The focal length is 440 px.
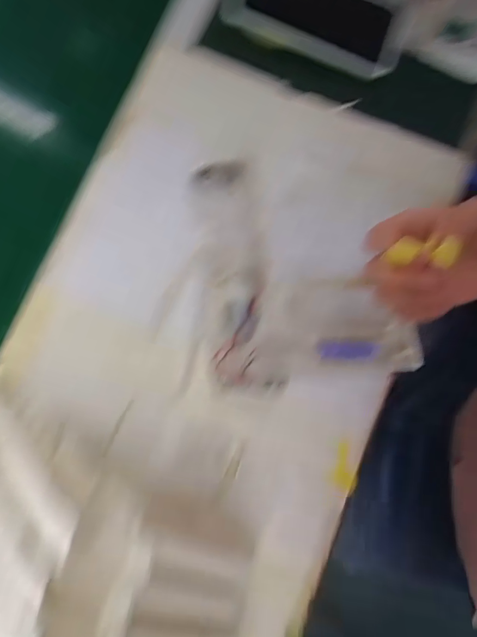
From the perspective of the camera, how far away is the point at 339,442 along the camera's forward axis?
40.2cm

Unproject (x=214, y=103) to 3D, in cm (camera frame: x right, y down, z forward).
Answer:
(-2.3, -20.7, 42.1)

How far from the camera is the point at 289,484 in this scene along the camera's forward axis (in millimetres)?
399

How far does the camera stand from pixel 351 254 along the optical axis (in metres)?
0.436

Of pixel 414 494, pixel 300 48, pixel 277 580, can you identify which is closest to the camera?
pixel 277 580

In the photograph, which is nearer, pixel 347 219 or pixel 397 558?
pixel 347 219

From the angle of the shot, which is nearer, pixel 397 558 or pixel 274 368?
pixel 274 368

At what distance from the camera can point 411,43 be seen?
462 millimetres

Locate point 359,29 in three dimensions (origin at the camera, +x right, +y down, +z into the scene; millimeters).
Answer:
(141, -335, 509)

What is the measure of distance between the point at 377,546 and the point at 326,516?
0.505ft

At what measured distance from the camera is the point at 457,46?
444 millimetres

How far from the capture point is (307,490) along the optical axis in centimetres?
39.8

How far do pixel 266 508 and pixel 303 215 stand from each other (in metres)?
0.279

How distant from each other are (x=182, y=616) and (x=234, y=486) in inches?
4.63

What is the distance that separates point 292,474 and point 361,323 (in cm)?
15.1

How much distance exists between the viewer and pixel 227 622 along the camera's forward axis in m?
0.320

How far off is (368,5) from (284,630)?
24.09 inches

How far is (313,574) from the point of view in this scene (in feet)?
1.273

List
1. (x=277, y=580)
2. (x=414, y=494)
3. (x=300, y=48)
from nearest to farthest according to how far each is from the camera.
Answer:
(x=277, y=580) → (x=300, y=48) → (x=414, y=494)

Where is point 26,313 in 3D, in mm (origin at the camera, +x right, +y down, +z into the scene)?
(-197, -4, 405)

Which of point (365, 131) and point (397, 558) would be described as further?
point (397, 558)

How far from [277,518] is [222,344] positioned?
165mm

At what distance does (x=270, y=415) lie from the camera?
0.402m
